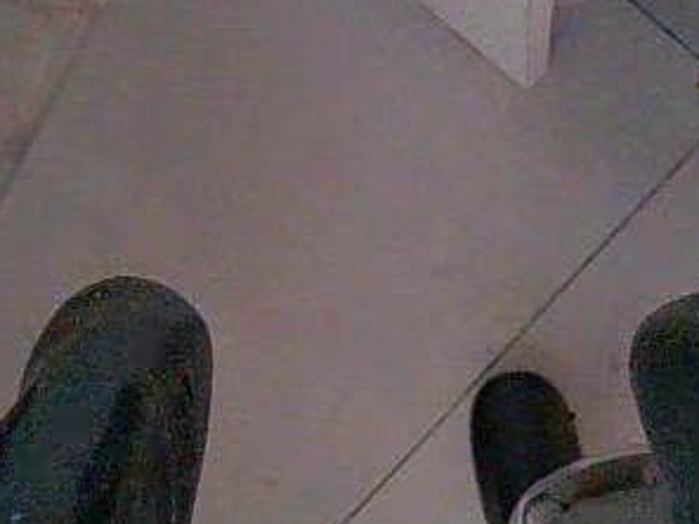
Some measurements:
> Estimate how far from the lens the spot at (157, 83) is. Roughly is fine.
The camera is 701 millimeters from the spot at (157, 83).
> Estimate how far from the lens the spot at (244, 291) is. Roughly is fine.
The camera is 682 millimeters from the spot at (244, 291).
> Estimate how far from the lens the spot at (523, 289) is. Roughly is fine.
The camera is 647 millimeters from the spot at (523, 289).
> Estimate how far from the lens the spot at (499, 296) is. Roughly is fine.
The camera is 650 millimeters from the spot at (499, 296).
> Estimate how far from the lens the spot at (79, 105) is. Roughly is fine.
The camera is 714 millimeters from the spot at (79, 105).
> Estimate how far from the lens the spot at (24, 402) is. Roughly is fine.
The camera is 78 millimeters from the spot at (24, 402).
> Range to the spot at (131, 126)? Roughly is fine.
Maybe 705 millimeters.
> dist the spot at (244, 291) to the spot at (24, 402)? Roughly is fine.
About 606 millimeters, straight-line.
